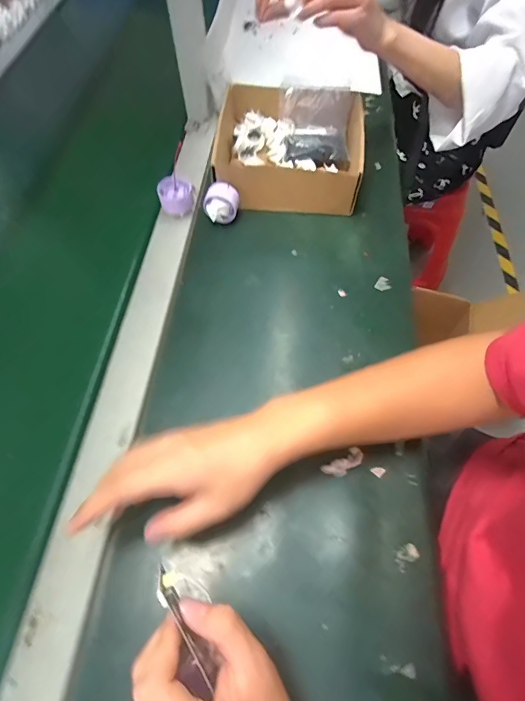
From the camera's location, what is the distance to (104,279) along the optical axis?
0.918 m

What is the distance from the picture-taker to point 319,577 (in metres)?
0.350

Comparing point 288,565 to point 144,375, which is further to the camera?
point 144,375

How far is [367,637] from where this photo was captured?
0.330 metres

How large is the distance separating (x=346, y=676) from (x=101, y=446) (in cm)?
29.8

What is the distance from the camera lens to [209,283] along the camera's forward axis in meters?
0.532

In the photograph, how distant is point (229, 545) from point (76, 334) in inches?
27.92

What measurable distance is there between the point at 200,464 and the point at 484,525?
0.306 m

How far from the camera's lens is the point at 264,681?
0.808ft

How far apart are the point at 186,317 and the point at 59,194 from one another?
53.8 cm

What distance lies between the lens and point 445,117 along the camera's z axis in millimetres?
617

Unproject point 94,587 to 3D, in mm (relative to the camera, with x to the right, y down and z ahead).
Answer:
(-147, 207, 348)

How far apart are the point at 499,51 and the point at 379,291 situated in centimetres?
40.4

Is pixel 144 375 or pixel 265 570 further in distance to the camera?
pixel 144 375

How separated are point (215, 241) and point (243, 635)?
0.456 meters

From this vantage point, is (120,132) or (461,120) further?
(120,132)

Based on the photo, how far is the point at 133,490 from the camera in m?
0.294

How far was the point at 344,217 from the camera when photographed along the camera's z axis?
0.580 m

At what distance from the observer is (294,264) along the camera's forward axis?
21.36 inches

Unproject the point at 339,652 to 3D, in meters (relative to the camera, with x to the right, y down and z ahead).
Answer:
(0.063, 0.246, 0.325)

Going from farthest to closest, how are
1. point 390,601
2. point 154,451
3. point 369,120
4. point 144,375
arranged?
1. point 369,120
2. point 144,375
3. point 390,601
4. point 154,451

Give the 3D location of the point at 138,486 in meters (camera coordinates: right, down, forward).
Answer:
(-0.092, 0.100, 0.294)

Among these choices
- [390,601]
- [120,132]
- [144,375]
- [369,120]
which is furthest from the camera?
[120,132]
